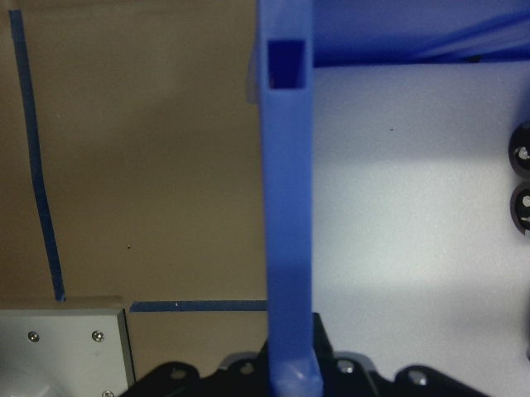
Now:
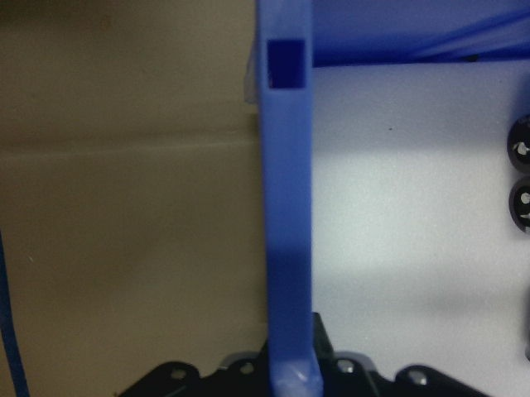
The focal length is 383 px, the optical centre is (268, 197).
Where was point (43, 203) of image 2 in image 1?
[66, 65]
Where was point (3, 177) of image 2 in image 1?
[33, 42]
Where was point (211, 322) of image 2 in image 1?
[211, 180]
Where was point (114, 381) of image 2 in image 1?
[126, 235]
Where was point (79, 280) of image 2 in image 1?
[96, 138]
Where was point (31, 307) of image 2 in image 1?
[56, 162]
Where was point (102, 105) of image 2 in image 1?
out of view
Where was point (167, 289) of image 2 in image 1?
[172, 148]
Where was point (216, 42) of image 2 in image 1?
out of view
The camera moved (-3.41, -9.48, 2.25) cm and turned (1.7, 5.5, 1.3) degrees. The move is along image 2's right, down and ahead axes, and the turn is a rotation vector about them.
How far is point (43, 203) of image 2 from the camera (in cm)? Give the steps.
In image 1: (66, 65)
Lens distortion: small
Corrected for the turn = (66, 65) rotated by (-1.7, -5.5, -1.3) degrees = (16, 76)
Parallax in y = 76 - 203 = -127 px
Pixels from centre = 76 - 197 = -121 px
Depth = (focal length · move down - pixels from centre · move ahead) / parallax = (383 · (-9.48) - (-121) · 2.25) / (-127) = (-3630.84 - (-272.25)) / (-127) = -3358.59 / (-127) = 26.4 cm
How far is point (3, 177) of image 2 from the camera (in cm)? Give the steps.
In image 1: (33, 42)
Lens distortion: small
Corrected for the turn = (33, 42) rotated by (-1.7, -5.5, -1.3) degrees = (-21, 51)
Parallax in y = 51 - 177 = -126 px
Pixels from centre = 51 - 197 = -146 px
Depth = (focal length · move down - pixels from centre · move ahead) / parallax = (383 · (-9.48) - (-146) · 2.25) / (-126) = (-3630.84 - (-328.5)) / (-126) = -3302.34 / (-126) = 26.2 cm
